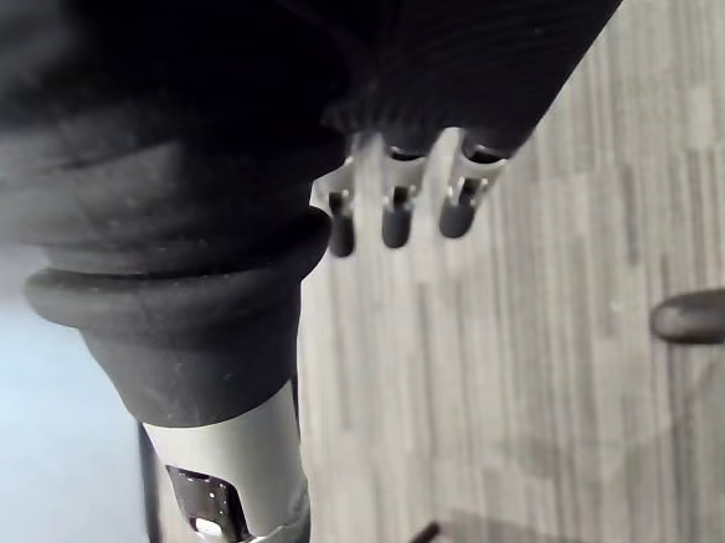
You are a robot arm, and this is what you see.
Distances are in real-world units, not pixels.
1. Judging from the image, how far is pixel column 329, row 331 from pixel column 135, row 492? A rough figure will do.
102 centimetres
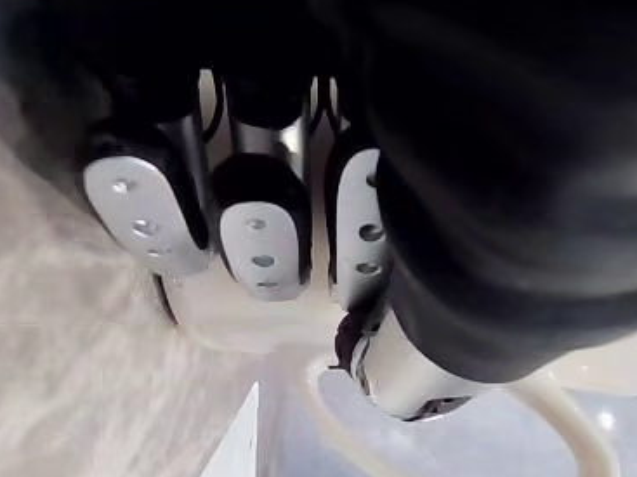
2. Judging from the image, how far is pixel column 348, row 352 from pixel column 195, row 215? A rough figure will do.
4 centimetres
